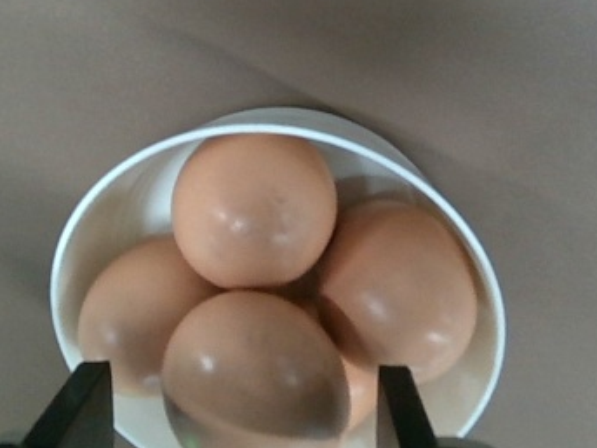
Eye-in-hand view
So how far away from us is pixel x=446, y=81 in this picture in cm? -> roughly 18.5 cm
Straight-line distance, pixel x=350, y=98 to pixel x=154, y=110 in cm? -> roughly 5.9 cm
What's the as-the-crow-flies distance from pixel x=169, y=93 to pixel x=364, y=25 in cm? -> roughly 6.0 cm
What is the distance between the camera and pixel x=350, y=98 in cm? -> roughly 19.0 cm
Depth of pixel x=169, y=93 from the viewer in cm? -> roughly 19.5 cm
